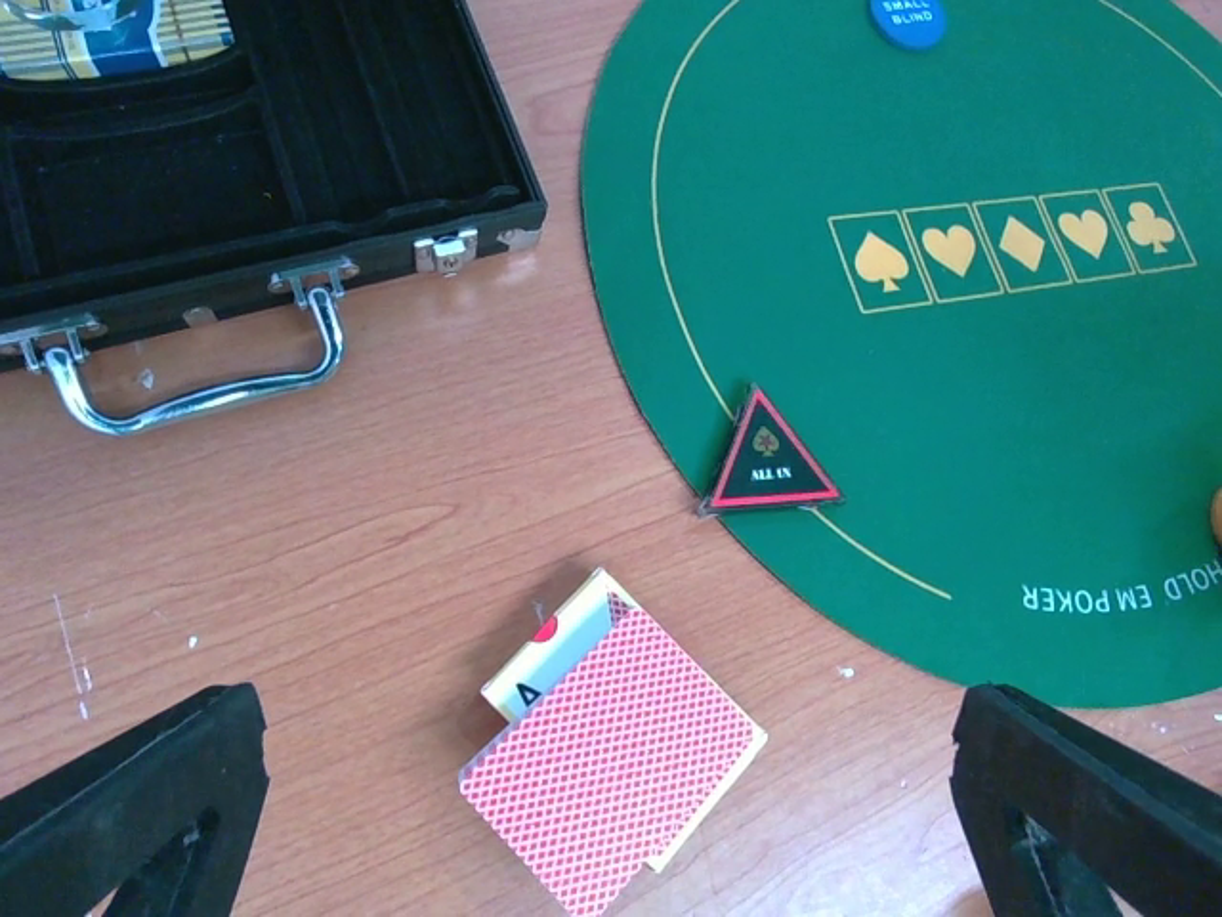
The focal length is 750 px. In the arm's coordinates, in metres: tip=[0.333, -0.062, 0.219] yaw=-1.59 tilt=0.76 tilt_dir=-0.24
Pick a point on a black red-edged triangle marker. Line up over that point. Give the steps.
Black red-edged triangle marker: at (770, 472)
Where the gripper would land: (504, 710)
Error right in the picture ≈ 0.111 m
Error up in the picture ≈ 0.098 m
Picture right, in the arm's axes = (cos(yaw), sin(yaw)) = (cos(-1.59), sin(-1.59)) = (-0.019, -1.000)
Picture up, in the arm's axes = (-sin(yaw), cos(yaw)) = (1.000, -0.019)
Move = error right * picture right + error up * picture up = 0.111 * (-0.019, -1.000) + 0.098 * (1.000, -0.019) = (0.096, -0.113) m
New position = tip + move = (0.333, -0.062) + (0.096, -0.113) = (0.429, -0.175) m
Length of the move = sqrt(0.096^2 + (-0.113)^2) = 0.148 m
Lined up already (within 0.02 m)? 0.148 >= 0.02, so no
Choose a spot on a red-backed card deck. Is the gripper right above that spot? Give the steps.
Red-backed card deck: at (596, 784)
Where the gripper would land: (504, 710)
Error right in the picture ≈ 0.031 m
Error up in the picture ≈ -0.024 m
Picture right, in the arm's axes = (cos(yaw), sin(yaw)) = (cos(-1.59), sin(-1.59)) = (-0.019, -1.000)
Picture up, in the arm's axes = (-sin(yaw), cos(yaw)) = (1.000, -0.019)
Move = error right * picture right + error up * picture up = 0.031 * (-0.019, -1.000) + (-0.024) * (1.000, -0.019) = (-0.025, -0.031) m
New position = tip + move = (0.333, -0.062) + (-0.025, -0.031) = (0.308, -0.093) m
Length of the move = sqrt((-0.025)^2 + (-0.031)^2) = 0.040 m
Lined up (within 0.02 m)? 0.040 >= 0.02, so no
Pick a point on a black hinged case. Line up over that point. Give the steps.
Black hinged case: at (337, 153)
Where the gripper would land: (504, 710)
Error right in the picture ≈ -0.082 m
Error up in the picture ≈ 0.227 m
Picture right, in the arm's axes = (cos(yaw), sin(yaw)) = (cos(-1.59), sin(-1.59)) = (-0.019, -1.000)
Picture up, in the arm's axes = (-sin(yaw), cos(yaw)) = (1.000, -0.019)
Move = error right * picture right + error up * picture up = -0.082 * (-0.019, -1.000) + 0.227 * (1.000, -0.019) = (0.229, 0.078) m
New position = tip + move = (0.333, -0.062) + (0.229, 0.078) = (0.562, 0.016) m
Length of the move = sqrt(0.229^2 + 0.078^2) = 0.242 m
Lined up already (within 0.02 m)? 0.242 >= 0.02, so no
